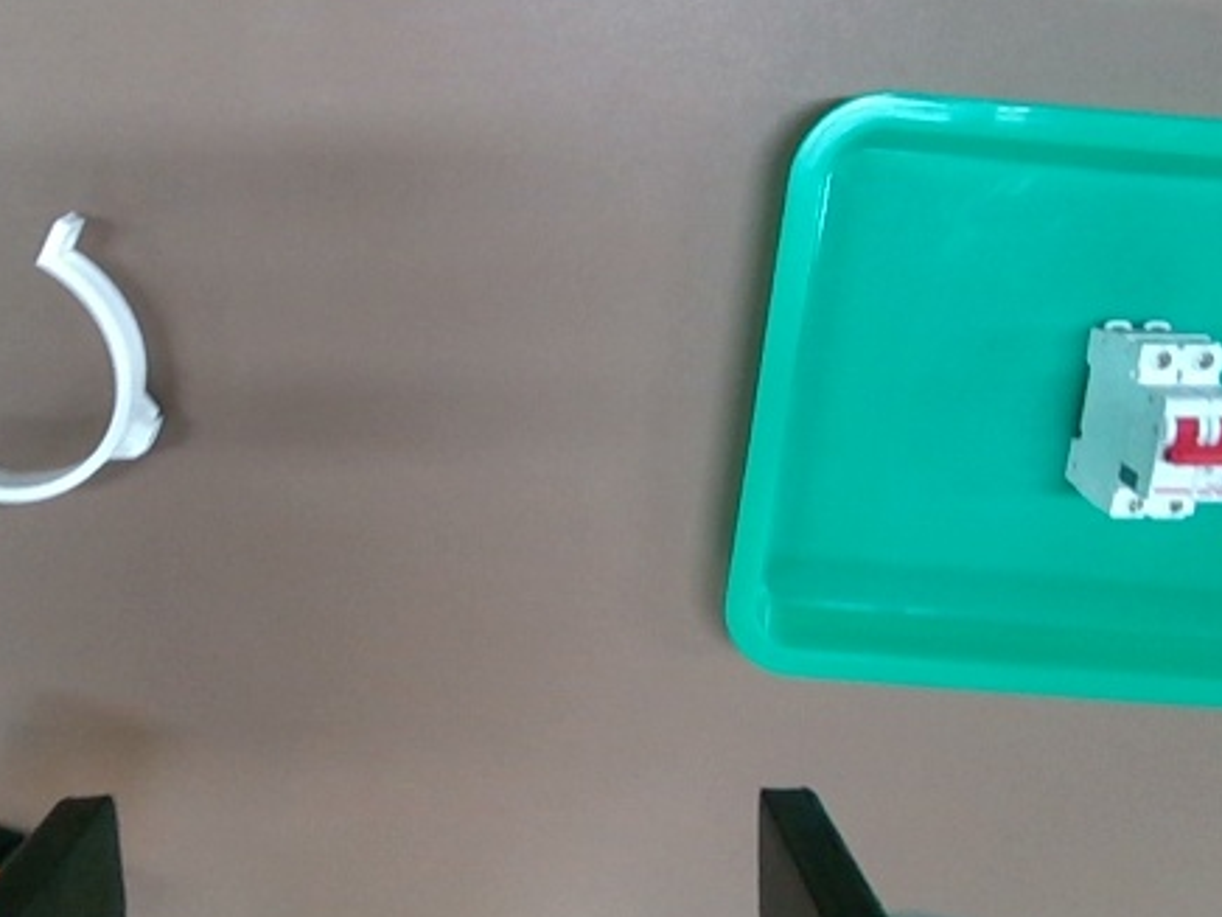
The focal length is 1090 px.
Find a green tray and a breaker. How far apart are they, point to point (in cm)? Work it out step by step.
Green tray: at (772, 444), depth ≈ 48.1 cm
Breaker: at (1158, 422), depth ≈ 43.3 cm
Gap in the image plane ≈ 14.5 cm
Depth gap = 48.1 − 43.3 = 4.8 cm
Total distance = √(gap in the image plane² + depth gap²) = √(14.5² + 4.8²) = 15.3 cm
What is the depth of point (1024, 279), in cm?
47.7
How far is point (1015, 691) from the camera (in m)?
0.515
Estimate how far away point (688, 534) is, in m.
0.517
